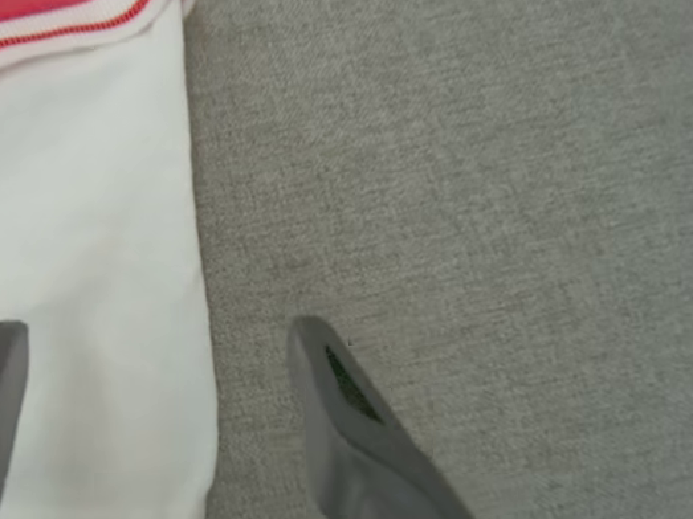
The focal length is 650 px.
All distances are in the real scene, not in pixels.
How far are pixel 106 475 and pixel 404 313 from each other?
6.7 centimetres

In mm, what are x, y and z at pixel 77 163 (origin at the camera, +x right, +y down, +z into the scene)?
(-54, -20, 128)

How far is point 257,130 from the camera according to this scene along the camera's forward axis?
0.141m

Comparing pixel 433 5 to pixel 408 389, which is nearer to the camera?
pixel 408 389

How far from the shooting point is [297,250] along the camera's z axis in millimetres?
136

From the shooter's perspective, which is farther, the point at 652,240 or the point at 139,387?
the point at 652,240

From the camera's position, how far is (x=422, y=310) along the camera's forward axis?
5.37 inches

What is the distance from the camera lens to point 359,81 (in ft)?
0.482

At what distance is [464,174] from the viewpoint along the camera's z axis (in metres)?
0.144

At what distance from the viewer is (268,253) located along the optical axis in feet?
0.443

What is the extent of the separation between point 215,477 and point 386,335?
44 mm

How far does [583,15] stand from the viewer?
157 millimetres

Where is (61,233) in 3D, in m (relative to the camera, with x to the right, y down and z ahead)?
(-0.058, -0.006, 0.127)

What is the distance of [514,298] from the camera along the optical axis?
0.457ft

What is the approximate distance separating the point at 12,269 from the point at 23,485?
0.149 feet

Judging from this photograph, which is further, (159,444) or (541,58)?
(541,58)

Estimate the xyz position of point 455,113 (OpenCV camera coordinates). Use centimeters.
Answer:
(2.1, -3.0, 14.7)

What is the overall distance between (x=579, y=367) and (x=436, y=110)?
2.30 inches

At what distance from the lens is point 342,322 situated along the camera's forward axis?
13.4cm

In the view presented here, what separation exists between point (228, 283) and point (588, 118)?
80 millimetres

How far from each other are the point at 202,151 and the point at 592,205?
0.258ft
